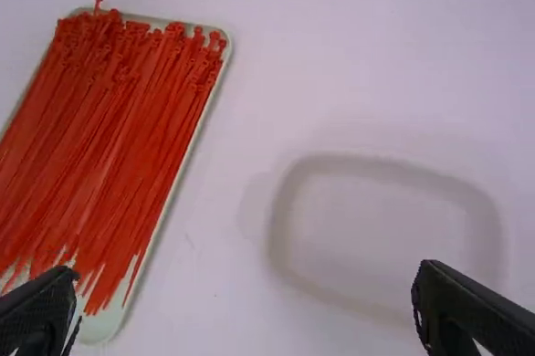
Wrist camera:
Prompt: teleop check: sideways distance from claw to the shallow white dish @ 379,230?
Response: 4.8 inches to the right

Prompt: After a 20 inches push forward along its pointing axis, is the end effector still shy of the shallow white dish @ 379,230? Answer yes or no.
Response: No

